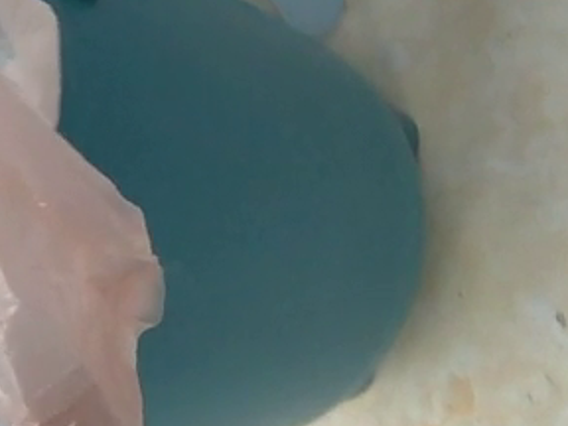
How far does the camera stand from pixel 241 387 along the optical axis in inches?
11.36

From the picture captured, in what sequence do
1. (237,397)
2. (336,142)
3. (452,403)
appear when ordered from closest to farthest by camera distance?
1. (237,397)
2. (336,142)
3. (452,403)

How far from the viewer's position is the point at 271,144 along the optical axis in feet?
0.921

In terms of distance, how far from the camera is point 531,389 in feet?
1.307

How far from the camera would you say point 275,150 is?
282 mm

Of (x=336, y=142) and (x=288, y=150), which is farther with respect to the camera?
(x=336, y=142)

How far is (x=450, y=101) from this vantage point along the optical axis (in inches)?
16.84

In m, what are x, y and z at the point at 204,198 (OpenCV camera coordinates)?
(-0.023, -0.004, 0.244)

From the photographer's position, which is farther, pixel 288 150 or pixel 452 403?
pixel 452 403

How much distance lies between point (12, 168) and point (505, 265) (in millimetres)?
327

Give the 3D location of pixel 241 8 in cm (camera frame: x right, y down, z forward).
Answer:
(-1.7, -7.3, 31.7)

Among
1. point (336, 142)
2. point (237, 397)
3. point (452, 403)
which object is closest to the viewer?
point (237, 397)

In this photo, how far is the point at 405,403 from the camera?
429 mm

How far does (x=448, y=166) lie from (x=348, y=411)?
0.131 m

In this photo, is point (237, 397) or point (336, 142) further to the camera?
point (336, 142)

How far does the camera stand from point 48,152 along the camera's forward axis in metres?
0.117

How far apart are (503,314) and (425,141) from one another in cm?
9.0

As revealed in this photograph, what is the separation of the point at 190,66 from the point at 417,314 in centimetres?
22.1

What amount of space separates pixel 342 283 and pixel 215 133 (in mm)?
98

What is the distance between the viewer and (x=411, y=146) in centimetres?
40.3

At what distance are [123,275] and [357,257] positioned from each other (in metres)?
0.221

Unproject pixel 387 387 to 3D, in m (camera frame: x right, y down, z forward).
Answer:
(0.049, 0.087, 0.434)

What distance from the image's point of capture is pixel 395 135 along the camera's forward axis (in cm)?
38.7
